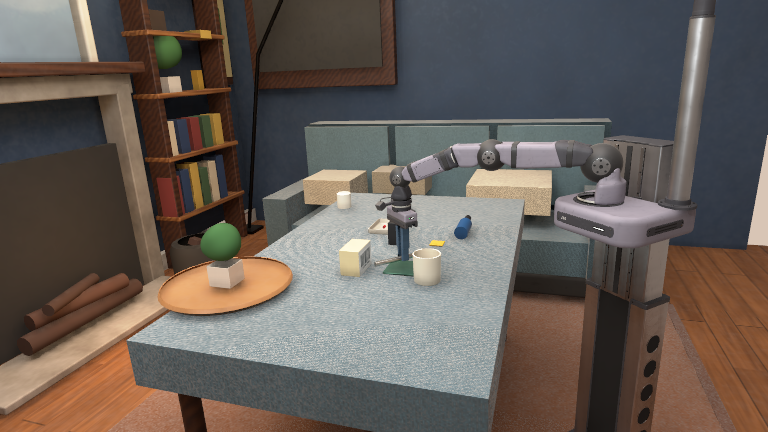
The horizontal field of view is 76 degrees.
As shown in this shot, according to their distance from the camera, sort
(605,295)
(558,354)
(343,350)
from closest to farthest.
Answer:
(343,350)
(605,295)
(558,354)

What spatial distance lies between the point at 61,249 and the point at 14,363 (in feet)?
2.117

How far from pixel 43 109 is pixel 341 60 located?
2.167 meters

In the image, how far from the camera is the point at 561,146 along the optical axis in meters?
1.326

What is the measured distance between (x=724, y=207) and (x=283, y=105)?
3730 mm

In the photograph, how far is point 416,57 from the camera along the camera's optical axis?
159.93 inches

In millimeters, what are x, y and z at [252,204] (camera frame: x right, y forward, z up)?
(-1338, 4989, 117)

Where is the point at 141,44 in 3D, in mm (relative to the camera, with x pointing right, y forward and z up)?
(-1651, 3337, 1167)

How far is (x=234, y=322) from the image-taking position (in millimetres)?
1372

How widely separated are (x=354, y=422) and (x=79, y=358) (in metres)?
2.115

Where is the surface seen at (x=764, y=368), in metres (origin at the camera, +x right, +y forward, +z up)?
(1.807, 2.327, -0.724)

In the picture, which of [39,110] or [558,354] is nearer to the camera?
[558,354]

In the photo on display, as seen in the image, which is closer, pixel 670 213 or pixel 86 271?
pixel 670 213

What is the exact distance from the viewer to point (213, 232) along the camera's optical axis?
1499 mm

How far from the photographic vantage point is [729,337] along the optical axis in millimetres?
2592

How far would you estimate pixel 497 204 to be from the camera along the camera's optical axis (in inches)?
94.29

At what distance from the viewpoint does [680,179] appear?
1.246m

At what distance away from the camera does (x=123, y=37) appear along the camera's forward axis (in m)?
3.423

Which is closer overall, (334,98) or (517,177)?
(517,177)

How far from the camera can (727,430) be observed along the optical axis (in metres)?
1.927

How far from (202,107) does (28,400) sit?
8.687 feet

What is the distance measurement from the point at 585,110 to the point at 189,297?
3.307 m

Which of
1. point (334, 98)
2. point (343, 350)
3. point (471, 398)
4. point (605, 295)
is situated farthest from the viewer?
point (334, 98)
